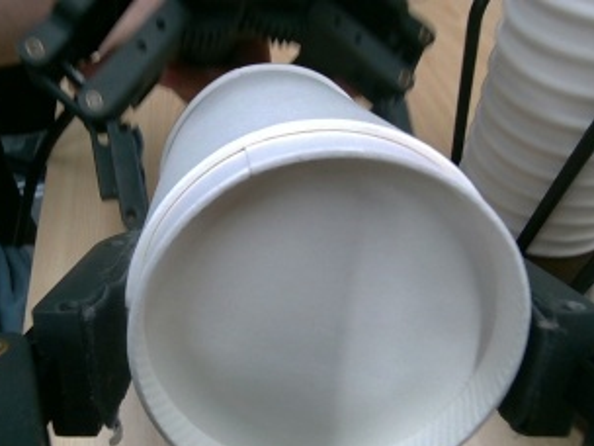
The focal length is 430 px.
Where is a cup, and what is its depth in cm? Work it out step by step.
Location: (325, 294)
Opposite edges: (129, 267), (524, 267)
Span in the image = 524 - 129 = 395 px
True span ≈ 6.1 cm
Distance = focal length · true span / span in the image = 430 · 6.1 / 395 = 6.6 cm
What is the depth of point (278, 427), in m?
0.076
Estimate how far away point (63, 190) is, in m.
0.346
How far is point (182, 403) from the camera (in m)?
0.073
